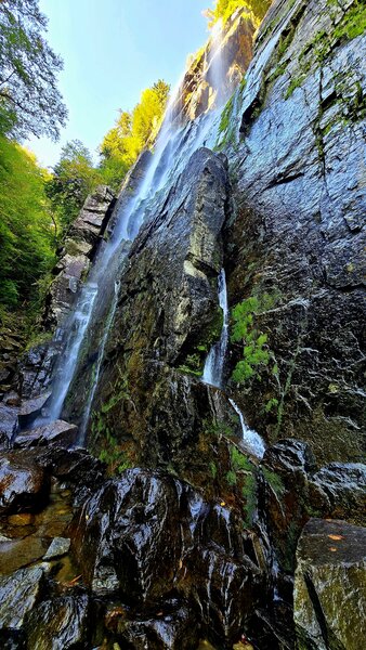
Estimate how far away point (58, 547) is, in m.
3.700
